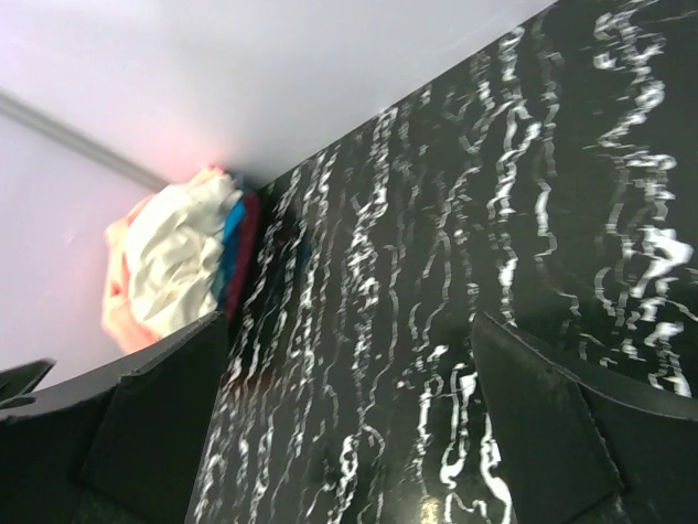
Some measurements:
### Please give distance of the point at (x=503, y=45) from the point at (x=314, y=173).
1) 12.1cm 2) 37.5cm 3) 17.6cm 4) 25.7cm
2)

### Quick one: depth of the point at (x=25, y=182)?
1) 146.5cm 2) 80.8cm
2)

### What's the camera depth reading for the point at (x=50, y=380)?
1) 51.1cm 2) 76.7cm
2)

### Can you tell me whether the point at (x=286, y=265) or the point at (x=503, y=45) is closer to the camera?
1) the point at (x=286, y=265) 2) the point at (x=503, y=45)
2)

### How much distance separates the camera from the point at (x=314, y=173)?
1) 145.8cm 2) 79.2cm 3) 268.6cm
2)

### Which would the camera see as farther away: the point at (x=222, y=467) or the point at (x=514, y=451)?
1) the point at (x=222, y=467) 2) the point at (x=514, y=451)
1)

